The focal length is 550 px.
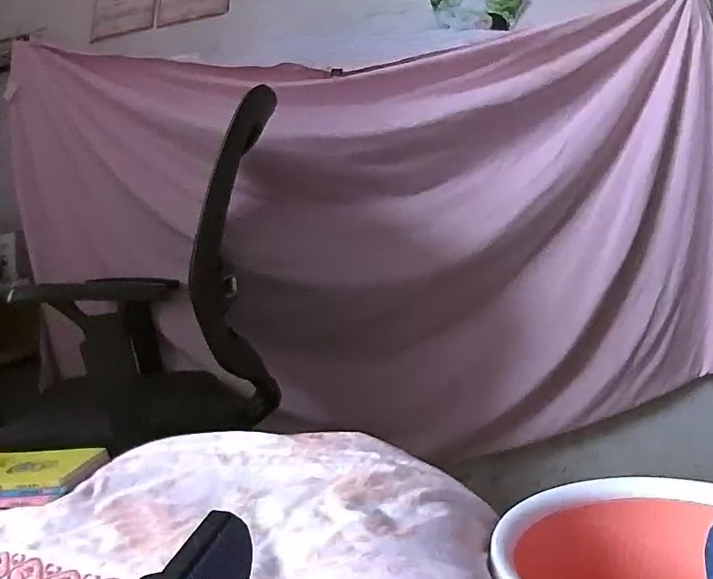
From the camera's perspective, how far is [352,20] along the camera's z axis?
1258mm

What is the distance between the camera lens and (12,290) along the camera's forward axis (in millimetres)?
593

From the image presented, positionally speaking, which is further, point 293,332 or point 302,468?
point 293,332

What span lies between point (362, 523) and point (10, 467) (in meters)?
0.39

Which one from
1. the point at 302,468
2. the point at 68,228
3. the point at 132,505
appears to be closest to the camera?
the point at 132,505

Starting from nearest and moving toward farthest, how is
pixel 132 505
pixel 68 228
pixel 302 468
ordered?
pixel 132 505 → pixel 302 468 → pixel 68 228

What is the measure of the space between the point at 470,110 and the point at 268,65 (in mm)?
485

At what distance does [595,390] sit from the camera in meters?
1.20

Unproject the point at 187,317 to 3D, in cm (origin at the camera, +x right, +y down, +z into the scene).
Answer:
(-37.8, 5.3, 117.1)

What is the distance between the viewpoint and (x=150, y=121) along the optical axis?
1.19 meters

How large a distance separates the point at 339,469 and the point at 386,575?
0.577 ft

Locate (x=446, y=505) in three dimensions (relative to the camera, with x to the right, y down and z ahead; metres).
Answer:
(0.066, 0.165, 0.390)

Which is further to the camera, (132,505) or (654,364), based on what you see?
(654,364)

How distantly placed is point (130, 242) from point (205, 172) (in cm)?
23.1

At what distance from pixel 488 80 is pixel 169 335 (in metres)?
0.94

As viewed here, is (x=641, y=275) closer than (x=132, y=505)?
No

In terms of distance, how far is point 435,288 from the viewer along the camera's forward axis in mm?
1198

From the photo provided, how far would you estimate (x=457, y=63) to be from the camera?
120.1cm

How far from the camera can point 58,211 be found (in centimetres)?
116.9

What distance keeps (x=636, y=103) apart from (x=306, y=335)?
0.99 metres

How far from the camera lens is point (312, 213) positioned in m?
1.21

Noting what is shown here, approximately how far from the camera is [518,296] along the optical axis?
1.21m

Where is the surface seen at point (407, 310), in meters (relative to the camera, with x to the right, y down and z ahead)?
(0.113, 0.046, 1.202)
